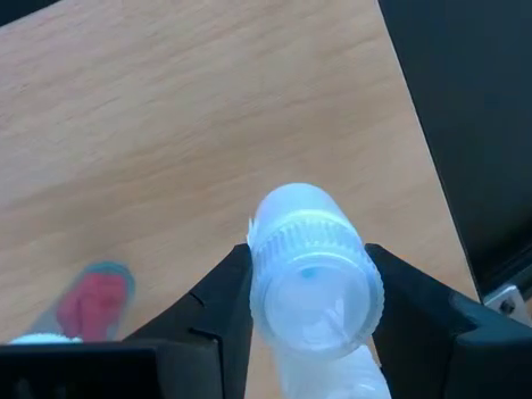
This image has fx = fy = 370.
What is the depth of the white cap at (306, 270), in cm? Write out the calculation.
Physical size ≈ 2.8 cm
Edge pixels: (254, 273), (375, 268)
Apparent size = √((375 - 254)² + (273 - 268)²) = 121 px
Distance = focal length × physical size / apparent size = 370 × 2.8 / 121 = 8.6 cm
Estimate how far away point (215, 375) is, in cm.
6.2
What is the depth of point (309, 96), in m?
0.14
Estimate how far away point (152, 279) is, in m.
0.15
